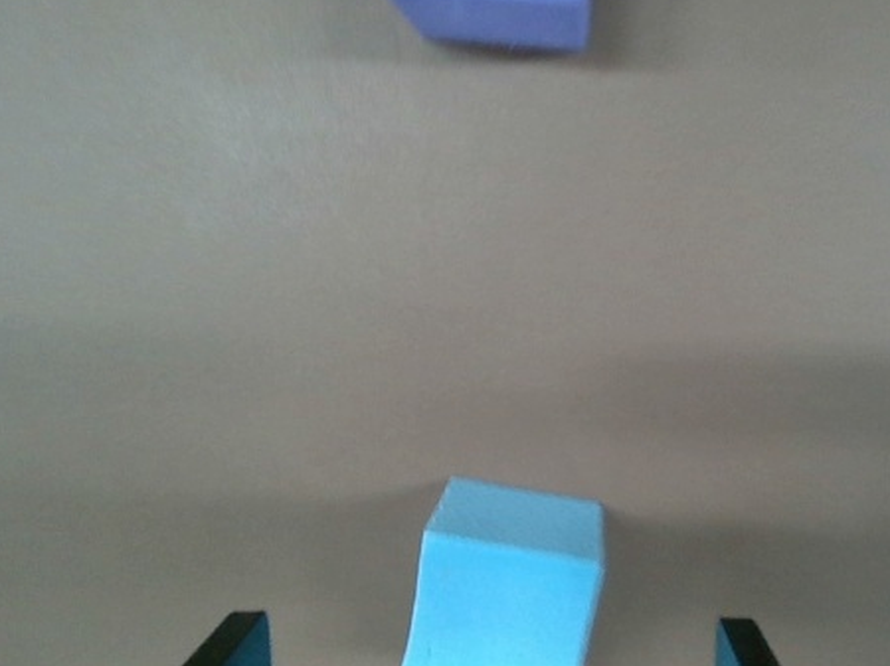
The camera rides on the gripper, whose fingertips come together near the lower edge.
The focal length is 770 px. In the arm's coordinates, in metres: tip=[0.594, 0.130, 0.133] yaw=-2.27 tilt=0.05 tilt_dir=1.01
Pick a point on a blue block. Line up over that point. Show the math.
Blue block: pixel (513, 556)
Where the gripper would land: (537, 466)
Offset right in the image ≈ -0.005 m
Offset up in the image ≈ -0.014 m
Image right, in the arm's axes = (cos(yaw), sin(yaw)) = (cos(-2.27), sin(-2.27)) = (-0.644, -0.765)
Image up, in the arm's axes = (-sin(yaw), cos(yaw)) = (0.765, -0.644)
Move = offset right · image right + offset up · image up = -0.005 · (-0.644, -0.765) + (-0.014) · (0.765, -0.644) = (-0.007, 0.013) m
Goal = tip + move = (0.594, 0.130) + (-0.007, 0.013) = (0.587, 0.143) m
Distance to move = √((-0.007)² + 0.013²) = 0.015 m
Lined up already (within 0.02 m)? 0.015 < 0.02, so yes
